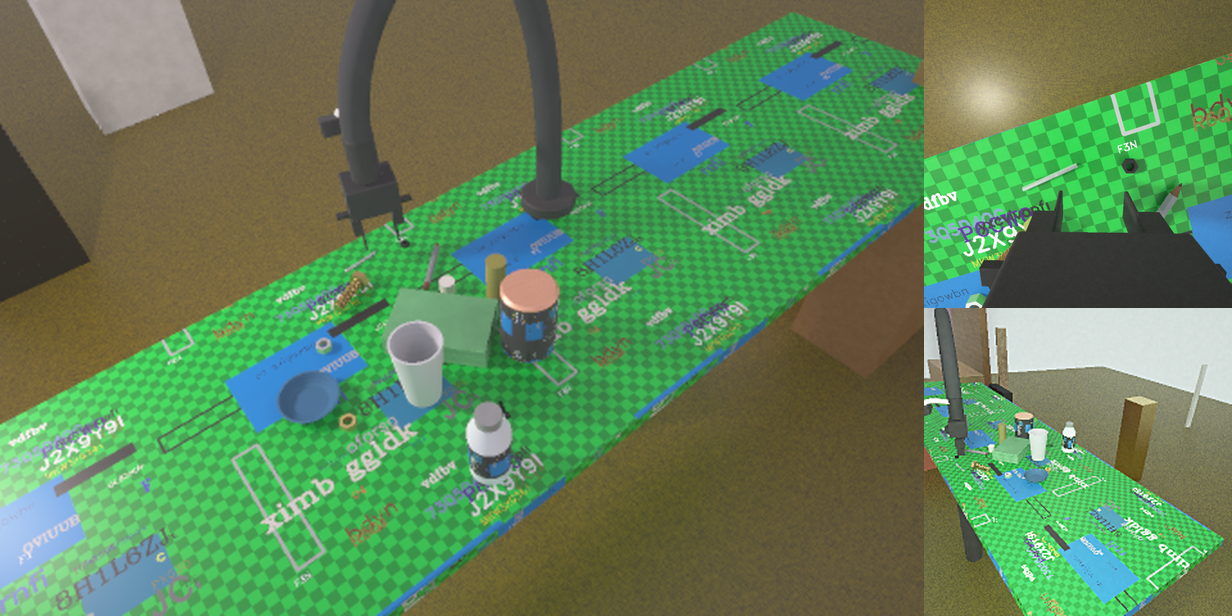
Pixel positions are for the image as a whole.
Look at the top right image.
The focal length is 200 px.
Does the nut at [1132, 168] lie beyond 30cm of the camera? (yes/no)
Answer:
No
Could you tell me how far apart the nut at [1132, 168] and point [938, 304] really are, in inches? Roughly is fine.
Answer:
10
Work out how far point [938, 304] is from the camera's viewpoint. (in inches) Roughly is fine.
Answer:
9
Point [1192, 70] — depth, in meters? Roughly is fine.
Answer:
0.18
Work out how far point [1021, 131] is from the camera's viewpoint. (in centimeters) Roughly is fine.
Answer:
19
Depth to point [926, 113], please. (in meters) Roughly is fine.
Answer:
0.91
